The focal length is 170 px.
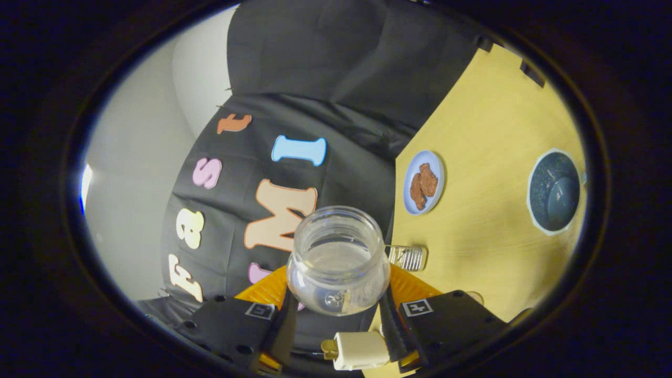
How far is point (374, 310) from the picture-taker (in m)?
0.627

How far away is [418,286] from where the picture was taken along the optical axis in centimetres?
9.2

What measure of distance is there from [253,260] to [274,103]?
115.0 cm

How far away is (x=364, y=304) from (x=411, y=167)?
1.708ft

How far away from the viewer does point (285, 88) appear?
95.8cm

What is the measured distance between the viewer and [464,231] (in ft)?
0.885

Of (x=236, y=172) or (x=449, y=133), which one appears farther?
(x=236, y=172)

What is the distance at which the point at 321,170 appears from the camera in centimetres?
83.6

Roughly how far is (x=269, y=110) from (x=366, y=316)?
1544 millimetres

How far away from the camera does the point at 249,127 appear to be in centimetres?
96.0

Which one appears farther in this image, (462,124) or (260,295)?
(462,124)

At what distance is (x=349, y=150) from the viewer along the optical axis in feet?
2.811

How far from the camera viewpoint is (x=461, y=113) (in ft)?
0.966

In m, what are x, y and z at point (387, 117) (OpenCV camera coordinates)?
(0.301, -0.574, 0.978)

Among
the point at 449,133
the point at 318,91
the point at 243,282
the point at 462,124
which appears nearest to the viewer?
the point at 462,124

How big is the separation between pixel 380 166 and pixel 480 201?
0.602 m

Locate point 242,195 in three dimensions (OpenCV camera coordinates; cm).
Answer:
(-50.1, 0.0, 78.1)

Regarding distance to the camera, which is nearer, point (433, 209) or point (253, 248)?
point (433, 209)

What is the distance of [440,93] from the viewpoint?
2.215 feet

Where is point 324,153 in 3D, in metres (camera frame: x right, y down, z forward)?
(-0.084, -0.252, 0.866)

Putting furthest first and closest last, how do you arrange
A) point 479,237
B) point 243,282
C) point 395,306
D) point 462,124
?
1. point 243,282
2. point 462,124
3. point 479,237
4. point 395,306

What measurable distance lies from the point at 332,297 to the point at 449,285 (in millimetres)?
312

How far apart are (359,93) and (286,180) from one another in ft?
2.403
